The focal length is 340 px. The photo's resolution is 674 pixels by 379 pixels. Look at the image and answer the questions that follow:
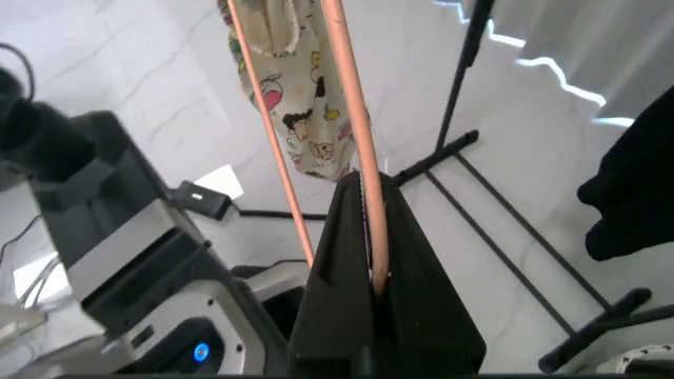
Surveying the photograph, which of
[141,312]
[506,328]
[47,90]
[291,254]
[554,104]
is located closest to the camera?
[141,312]

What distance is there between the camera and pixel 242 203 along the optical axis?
1251 millimetres

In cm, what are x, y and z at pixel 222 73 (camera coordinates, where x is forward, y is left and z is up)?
(156.4, 51.7, 54.1)

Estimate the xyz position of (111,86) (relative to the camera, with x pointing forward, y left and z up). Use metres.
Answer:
(1.586, 1.056, 0.488)

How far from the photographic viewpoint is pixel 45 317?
1.141 meters

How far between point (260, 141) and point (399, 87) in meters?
0.636

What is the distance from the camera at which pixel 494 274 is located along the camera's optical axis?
3.516 feet

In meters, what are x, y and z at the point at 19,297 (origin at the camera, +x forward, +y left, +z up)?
(1.187, 1.120, -0.383)

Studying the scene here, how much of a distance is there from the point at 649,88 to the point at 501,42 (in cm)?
58.9

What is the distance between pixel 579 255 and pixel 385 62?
107.0 centimetres

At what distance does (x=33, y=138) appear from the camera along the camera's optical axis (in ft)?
1.302

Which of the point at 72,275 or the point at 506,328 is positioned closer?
the point at 72,275

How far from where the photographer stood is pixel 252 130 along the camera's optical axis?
140.4 cm

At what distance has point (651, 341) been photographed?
3.095 feet

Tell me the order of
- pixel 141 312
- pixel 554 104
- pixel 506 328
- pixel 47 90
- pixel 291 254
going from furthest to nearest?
pixel 47 90 → pixel 554 104 → pixel 291 254 → pixel 506 328 → pixel 141 312

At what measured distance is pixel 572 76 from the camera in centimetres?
136.4

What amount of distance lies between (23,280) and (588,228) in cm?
198.1

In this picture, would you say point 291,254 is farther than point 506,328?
Yes

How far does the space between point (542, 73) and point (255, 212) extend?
1318mm

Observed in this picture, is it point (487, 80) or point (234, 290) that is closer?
point (234, 290)

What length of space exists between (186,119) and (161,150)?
0.554ft

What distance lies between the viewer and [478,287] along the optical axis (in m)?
1.058

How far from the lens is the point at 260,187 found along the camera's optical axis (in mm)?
1278
